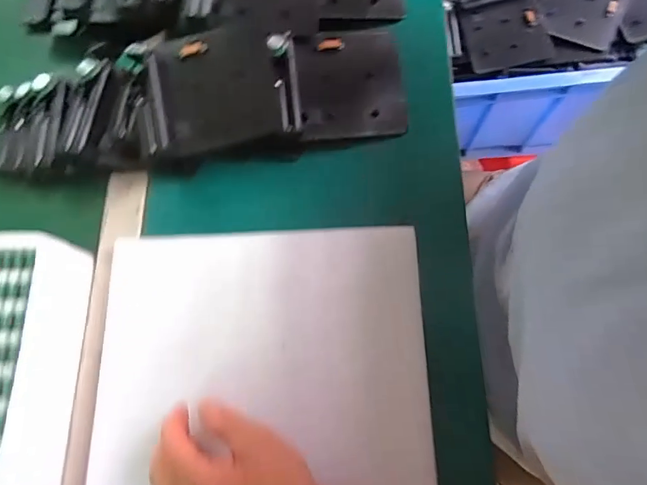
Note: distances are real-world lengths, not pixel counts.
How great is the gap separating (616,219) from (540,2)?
53.1 centimetres

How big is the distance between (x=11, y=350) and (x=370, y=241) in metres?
0.303

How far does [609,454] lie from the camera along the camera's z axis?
0.711 ft

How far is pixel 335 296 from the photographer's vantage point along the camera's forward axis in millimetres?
359

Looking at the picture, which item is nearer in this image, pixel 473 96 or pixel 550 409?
pixel 550 409

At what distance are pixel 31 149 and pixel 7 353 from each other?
0.198 meters

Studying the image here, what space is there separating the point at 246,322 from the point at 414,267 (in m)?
0.151

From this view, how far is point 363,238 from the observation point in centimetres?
36.5

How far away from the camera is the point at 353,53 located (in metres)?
0.409

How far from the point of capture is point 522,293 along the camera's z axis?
0.305 m

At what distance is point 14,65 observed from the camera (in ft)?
1.957

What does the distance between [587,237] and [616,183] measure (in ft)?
0.113

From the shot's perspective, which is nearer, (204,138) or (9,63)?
(204,138)

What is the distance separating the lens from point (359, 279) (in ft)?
1.183

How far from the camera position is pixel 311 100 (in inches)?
15.41

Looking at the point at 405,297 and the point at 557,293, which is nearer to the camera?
the point at 557,293

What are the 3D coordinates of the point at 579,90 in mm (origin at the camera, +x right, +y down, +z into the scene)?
(314, -187, 510)

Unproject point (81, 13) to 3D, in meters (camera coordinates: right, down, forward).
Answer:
(-0.263, -0.248, 0.449)

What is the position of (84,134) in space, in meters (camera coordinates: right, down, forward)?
(-0.228, -0.103, 0.398)

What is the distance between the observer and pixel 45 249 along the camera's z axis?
1.166ft

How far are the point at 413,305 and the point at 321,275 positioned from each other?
81 mm

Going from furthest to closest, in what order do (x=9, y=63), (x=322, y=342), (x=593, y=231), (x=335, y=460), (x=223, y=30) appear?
1. (x=9, y=63)
2. (x=223, y=30)
3. (x=322, y=342)
4. (x=335, y=460)
5. (x=593, y=231)

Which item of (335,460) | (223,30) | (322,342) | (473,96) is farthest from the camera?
(473,96)
